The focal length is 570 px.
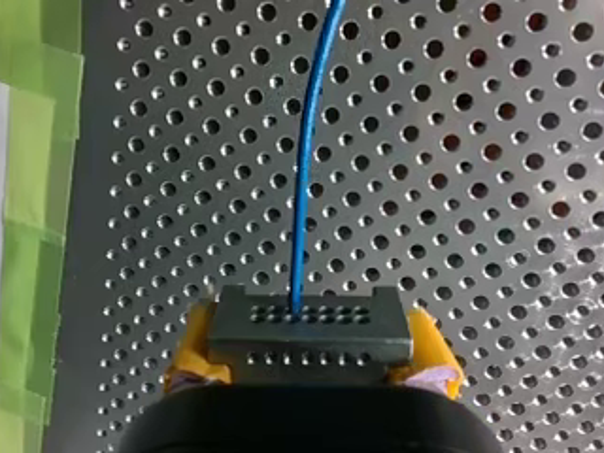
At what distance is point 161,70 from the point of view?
0.292m

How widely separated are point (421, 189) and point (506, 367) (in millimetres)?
115

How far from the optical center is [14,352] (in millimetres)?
381

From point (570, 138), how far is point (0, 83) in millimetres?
294

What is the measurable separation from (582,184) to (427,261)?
0.273ft

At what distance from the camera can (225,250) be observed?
1.060 feet

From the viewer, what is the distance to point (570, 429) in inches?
12.82

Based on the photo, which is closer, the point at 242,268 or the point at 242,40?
the point at 242,40

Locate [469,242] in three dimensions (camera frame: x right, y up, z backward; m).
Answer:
(0.087, -0.008, -0.296)

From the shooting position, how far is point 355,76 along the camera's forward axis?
0.276 metres

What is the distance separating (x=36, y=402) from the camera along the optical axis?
1.293 ft

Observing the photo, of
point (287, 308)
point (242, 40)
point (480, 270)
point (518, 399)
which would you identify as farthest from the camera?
point (518, 399)

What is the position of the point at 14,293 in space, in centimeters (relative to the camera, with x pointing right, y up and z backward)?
(-18.3, -4.3, -36.3)

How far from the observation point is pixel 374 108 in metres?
0.280

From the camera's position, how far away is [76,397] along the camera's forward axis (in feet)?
1.265

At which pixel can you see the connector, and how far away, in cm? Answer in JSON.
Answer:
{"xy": [306, 327], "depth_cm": 11.7}

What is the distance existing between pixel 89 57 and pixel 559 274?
10.49 inches

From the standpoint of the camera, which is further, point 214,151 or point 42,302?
point 42,302
